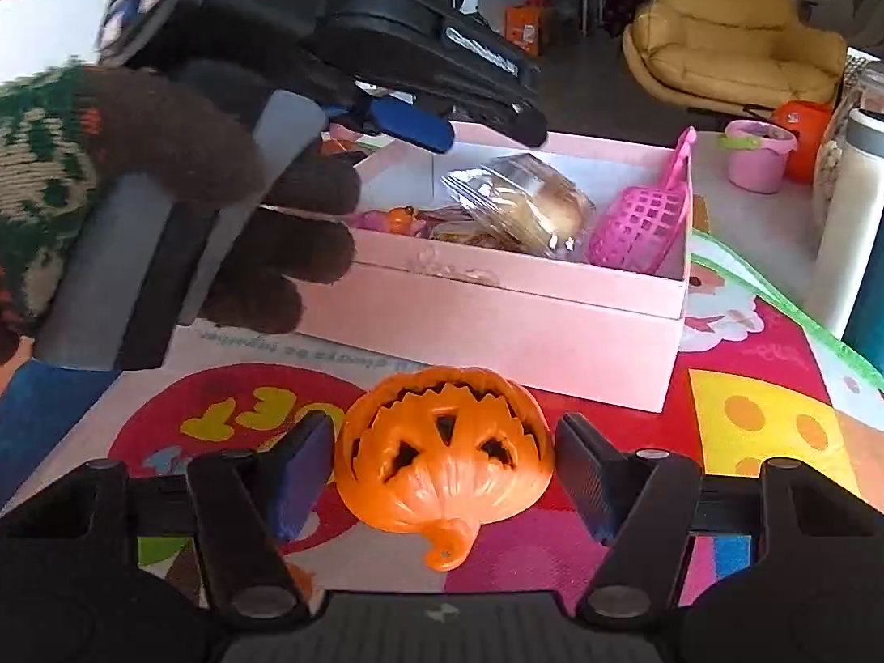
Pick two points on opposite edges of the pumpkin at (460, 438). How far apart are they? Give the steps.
Real size ≈ 4.4 cm
Edge pixels: (362, 521), (521, 388)
Apparent size = √((521 − 362)² + (521 − 388)²) = 207 px
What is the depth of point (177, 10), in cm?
14.0
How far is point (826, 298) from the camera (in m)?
0.472
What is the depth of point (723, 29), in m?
1.887
